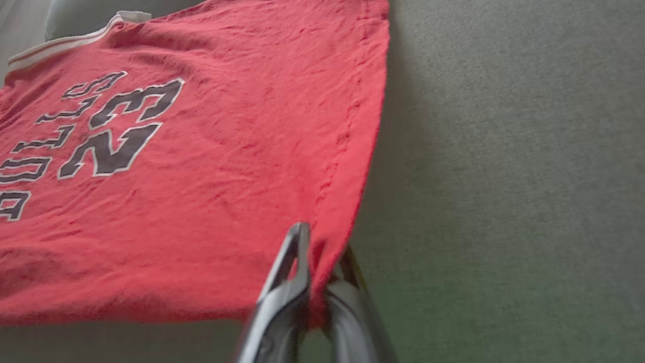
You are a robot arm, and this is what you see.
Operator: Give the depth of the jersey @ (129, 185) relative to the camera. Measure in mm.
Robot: 206
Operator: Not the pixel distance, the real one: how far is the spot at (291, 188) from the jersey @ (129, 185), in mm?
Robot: 100
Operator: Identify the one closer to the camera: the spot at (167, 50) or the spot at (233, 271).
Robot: spot at (233, 271)
